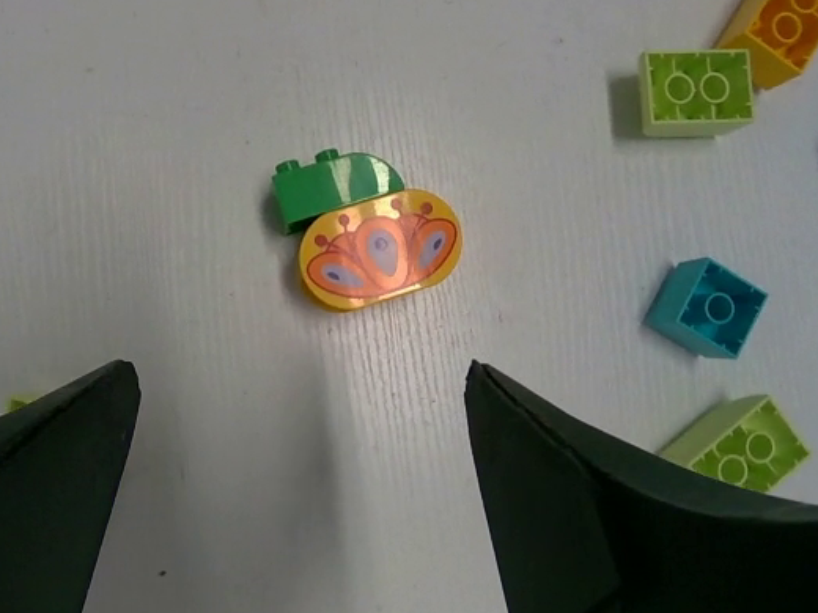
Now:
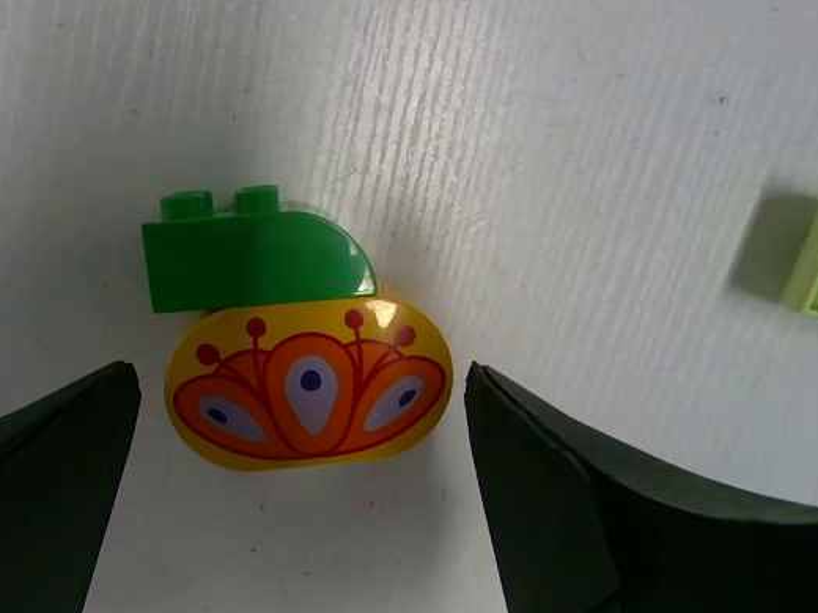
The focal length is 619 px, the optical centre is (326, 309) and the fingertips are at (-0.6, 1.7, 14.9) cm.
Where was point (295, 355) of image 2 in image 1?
[369, 230]
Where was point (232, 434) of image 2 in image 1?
[344, 286]
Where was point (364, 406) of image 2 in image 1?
[414, 253]
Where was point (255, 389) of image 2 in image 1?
[351, 255]
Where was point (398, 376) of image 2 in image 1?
[429, 232]
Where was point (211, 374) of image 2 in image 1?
[325, 252]
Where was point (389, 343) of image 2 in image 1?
[419, 213]
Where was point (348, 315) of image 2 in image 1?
[392, 202]
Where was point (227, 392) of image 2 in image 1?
[335, 260]
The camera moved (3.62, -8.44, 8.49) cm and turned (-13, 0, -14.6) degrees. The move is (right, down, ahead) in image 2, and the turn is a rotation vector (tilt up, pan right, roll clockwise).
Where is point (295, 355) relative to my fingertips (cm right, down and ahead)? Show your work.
Match in image 1: (369, 230)
Lens distortion: small
Corrected for the turn = (369, 230) rotated by (13, 0, 14.6) degrees = (409, 97)
Parallax in y = 97 - 355 = -258 px
Pixels from centre = 97 - 309 = -212 px
Depth = (focal length * move down - pixels from centre * move ahead) / parallax = (619 * (-8.44) - (-212) * 8.49) / (-258) = (-5224.36 - (-1799.88)) / (-258) = -3424.48 / (-258) = 13.3 cm
Right of the camera = (x - centre x) * depth / focal length = (295 - 326) * 13.3 / 619 = -0.7 cm
Down from the camera = (y - centre y) * depth / focal length = (355 - 309) * 13.3 / 619 = 1.0 cm
From the fingertips = (right, down, depth) - fingertips = (-0.7, 1.0, 13.3) - (-0.6, 1.7, 14.9) = (-0.1, -0.7, -1.6) cm
Between the fingers? maybe
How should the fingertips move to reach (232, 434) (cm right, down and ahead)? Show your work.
Match in image 1: (344, 286)
Lens distortion: small
Corrected for the turn = (344, 286) rotated by (13, 0, 14.6) degrees = (368, 149)
Parallax in y = 149 - 434 = -285 px
Pixels from centre = 149 - 309 = -160 px
Depth = (focal length * move down - pixels from centre * move ahead) / parallax = (619 * (-8.44) - (-160) * 8.49) / (-285) = (-5224.36 - (-1358.4)) / (-285) = -3865.96 / (-285) = 13.6 cm
Right of the camera = (x - centre x) * depth / focal length = (232 - 326) * 13.6 / 619 = -2.1 cm
Down from the camera = (y - centre y) * depth / focal length = (434 - 309) * 13.6 / 619 = 2.7 cm
From the fingertips = (right, down, depth) - fingertips = (-2.1, 2.7, 13.6) - (-0.6, 1.7, 14.9) = (-1.5, 1.0, -1.3) cm
Between the fingers? yes
